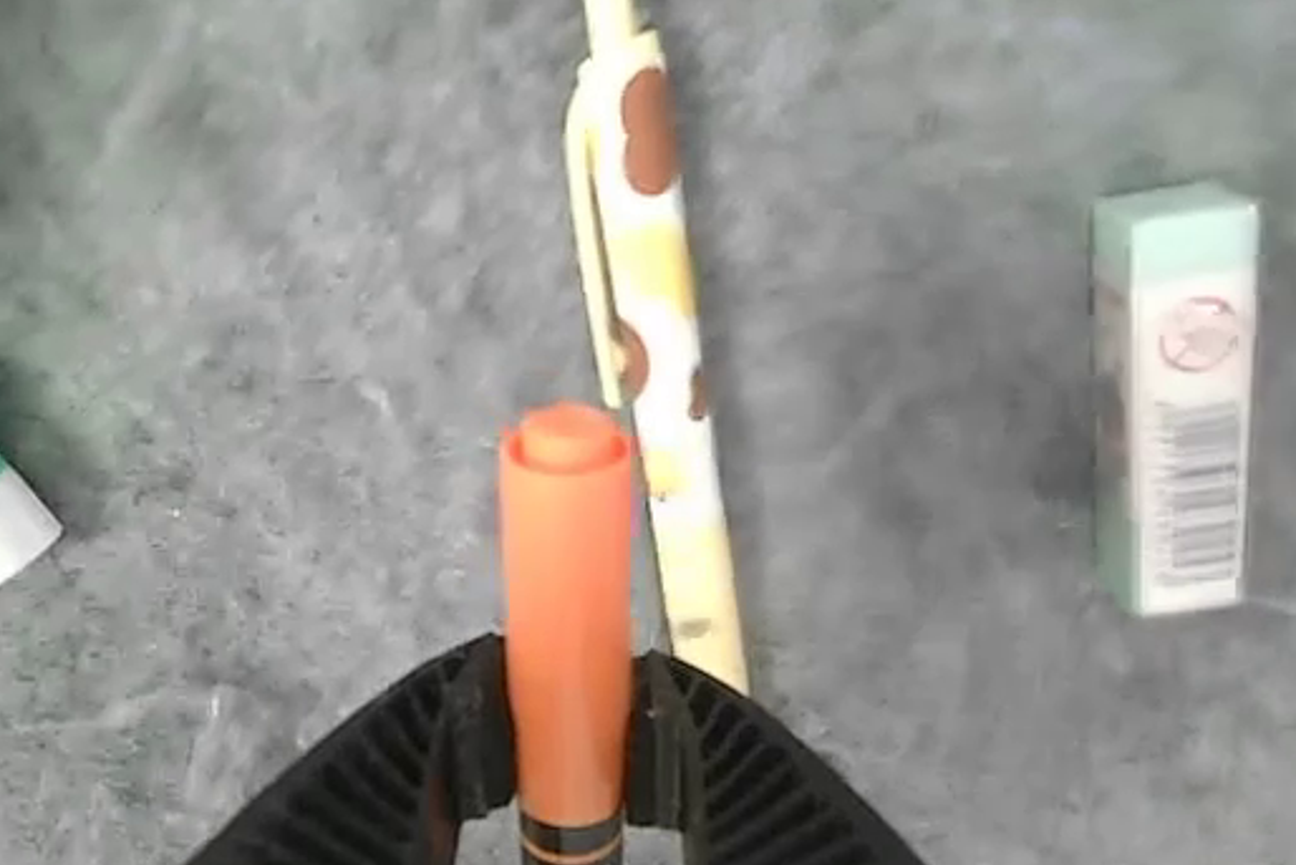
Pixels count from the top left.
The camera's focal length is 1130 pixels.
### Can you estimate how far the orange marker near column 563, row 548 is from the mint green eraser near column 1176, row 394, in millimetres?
They're about 94 mm apart.

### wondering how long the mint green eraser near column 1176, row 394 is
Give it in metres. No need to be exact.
Probably 0.06 m.

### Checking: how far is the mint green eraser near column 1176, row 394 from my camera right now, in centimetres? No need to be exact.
The camera is 16 cm from the mint green eraser near column 1176, row 394.

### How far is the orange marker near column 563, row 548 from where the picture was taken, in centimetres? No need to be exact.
It's roughly 11 cm from the lens.

